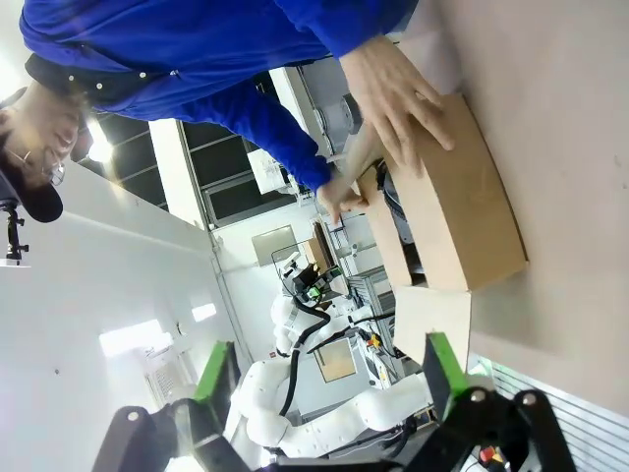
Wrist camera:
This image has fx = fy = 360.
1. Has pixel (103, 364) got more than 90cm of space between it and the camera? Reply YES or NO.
YES
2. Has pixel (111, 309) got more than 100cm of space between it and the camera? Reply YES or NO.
YES
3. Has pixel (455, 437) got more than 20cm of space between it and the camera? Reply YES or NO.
NO
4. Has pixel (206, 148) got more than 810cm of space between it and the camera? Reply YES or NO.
NO
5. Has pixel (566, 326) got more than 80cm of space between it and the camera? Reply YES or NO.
NO
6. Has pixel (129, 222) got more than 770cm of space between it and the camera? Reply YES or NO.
NO
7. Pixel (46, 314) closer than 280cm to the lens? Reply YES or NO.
YES
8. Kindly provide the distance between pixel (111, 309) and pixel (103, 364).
Just about 52cm.
